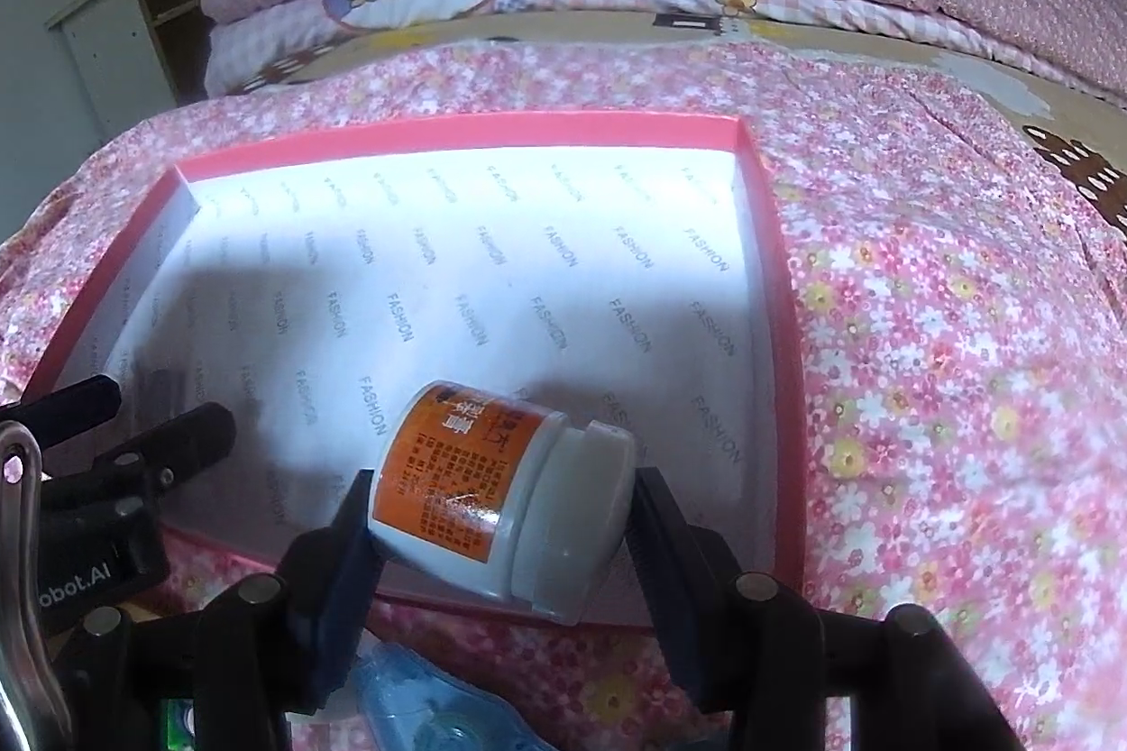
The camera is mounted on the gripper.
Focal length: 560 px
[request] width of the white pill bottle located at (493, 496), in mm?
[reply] about 46 mm
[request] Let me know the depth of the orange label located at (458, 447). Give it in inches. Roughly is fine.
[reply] about 4 in
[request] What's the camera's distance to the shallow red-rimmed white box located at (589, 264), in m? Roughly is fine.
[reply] about 0.20 m
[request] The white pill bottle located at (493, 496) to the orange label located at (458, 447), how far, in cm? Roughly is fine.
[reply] about 1 cm
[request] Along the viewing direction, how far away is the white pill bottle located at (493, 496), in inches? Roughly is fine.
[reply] about 4 in
